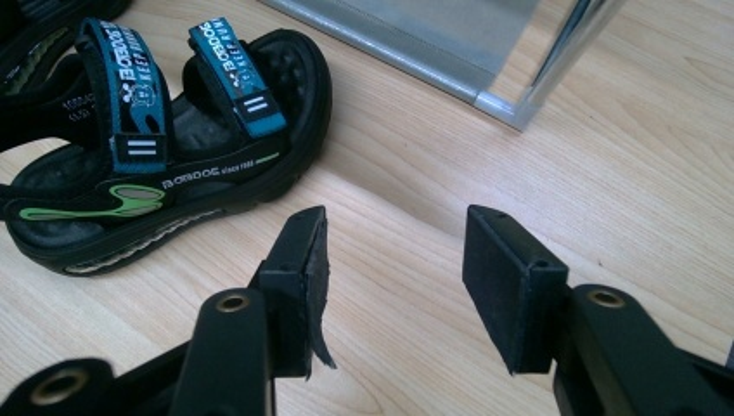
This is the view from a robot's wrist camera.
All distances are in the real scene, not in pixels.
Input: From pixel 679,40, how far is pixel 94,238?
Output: 37.8 centimetres
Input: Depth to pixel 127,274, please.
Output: 21.4 centimetres
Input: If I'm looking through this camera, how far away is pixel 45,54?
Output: 25.2 centimetres
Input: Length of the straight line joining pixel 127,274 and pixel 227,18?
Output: 18.3 centimetres
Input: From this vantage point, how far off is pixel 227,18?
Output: 26.3 centimetres
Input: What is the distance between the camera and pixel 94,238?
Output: 18.8 centimetres
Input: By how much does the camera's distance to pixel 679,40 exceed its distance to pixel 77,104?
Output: 7.2 centimetres
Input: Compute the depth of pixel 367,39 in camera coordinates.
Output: 24.9 centimetres
